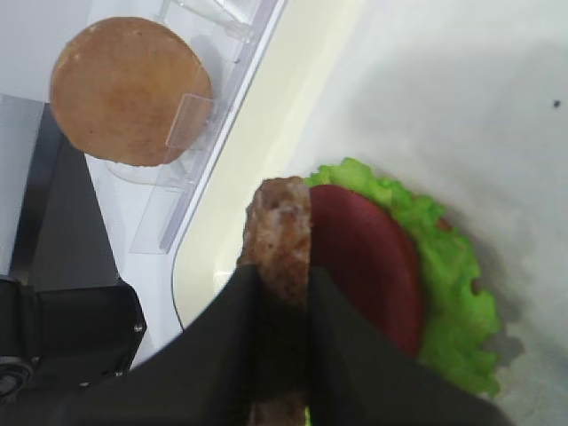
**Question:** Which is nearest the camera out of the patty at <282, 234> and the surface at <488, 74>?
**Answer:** patty at <282, 234>

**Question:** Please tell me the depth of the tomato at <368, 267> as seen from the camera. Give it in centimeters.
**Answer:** 14.2

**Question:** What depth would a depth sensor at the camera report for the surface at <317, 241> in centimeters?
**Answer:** 16.1

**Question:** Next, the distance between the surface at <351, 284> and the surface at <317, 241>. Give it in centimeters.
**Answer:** 2.2

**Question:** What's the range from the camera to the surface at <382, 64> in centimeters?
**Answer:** 18.5

